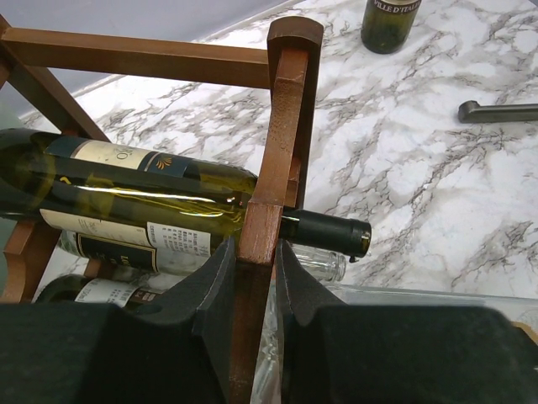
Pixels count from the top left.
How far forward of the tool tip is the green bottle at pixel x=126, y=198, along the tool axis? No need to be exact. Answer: The green bottle at pixel x=126, y=198: 7 cm.
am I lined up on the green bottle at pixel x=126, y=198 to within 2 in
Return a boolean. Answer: False
